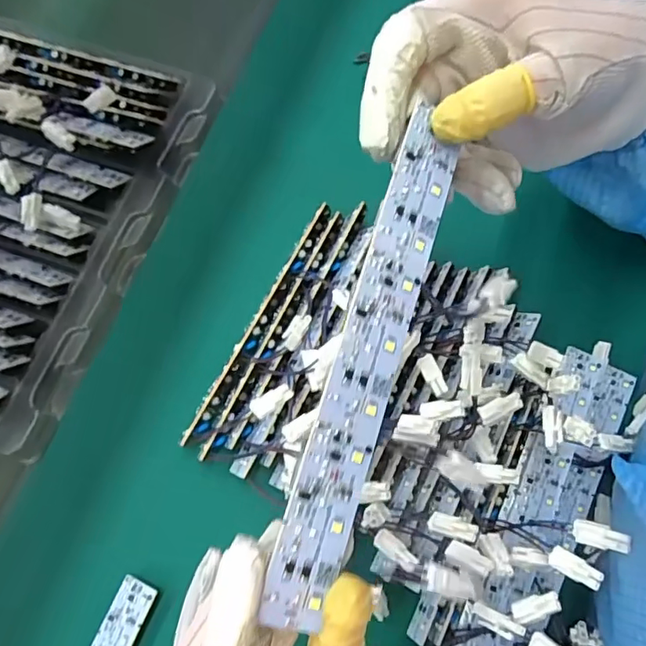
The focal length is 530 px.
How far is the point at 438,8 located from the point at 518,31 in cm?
3.2

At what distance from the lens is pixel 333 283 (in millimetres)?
379

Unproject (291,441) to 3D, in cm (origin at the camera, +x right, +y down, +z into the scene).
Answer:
(-1.8, 7.1, 31.4)

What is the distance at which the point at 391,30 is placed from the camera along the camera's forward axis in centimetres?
21.4

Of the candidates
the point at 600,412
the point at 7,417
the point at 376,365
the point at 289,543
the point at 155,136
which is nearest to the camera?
the point at 289,543

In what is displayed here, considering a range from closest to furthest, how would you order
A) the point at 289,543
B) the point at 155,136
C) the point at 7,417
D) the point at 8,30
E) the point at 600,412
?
the point at 289,543 < the point at 600,412 < the point at 7,417 < the point at 155,136 < the point at 8,30

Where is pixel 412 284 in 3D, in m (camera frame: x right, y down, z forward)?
(0.033, -0.014, 0.195)

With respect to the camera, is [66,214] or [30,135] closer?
[66,214]

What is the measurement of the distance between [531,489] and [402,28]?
244 millimetres

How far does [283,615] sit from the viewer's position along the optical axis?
0.157 metres

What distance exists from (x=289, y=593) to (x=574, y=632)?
20.7 centimetres

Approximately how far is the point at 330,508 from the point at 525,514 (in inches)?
6.91

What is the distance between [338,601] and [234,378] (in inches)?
8.34

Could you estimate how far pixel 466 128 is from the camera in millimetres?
202

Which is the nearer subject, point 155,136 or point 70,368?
point 70,368

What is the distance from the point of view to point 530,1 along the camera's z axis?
0.684ft

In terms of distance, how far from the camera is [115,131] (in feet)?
1.392

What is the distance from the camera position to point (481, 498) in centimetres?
30.9

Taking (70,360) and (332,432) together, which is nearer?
(332,432)

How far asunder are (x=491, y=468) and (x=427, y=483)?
0.141 feet

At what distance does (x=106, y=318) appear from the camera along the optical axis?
1.273 ft

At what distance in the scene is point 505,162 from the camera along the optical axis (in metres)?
0.233

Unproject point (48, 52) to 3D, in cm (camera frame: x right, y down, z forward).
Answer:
(-21.8, -21.4, 46.6)
